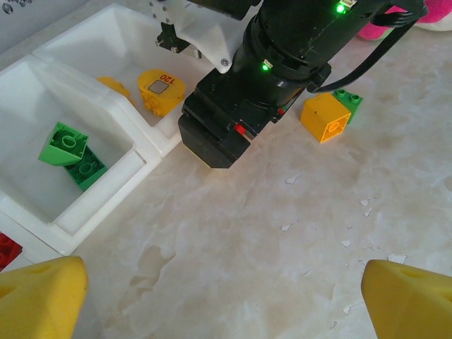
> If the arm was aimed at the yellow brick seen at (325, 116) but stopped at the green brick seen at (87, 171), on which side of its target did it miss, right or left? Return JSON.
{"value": "left"}
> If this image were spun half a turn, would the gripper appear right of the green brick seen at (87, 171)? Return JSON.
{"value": "no"}
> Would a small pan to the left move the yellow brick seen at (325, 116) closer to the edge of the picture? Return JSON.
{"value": "yes"}
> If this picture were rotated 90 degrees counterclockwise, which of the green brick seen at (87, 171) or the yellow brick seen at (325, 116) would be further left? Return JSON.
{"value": "the yellow brick"}
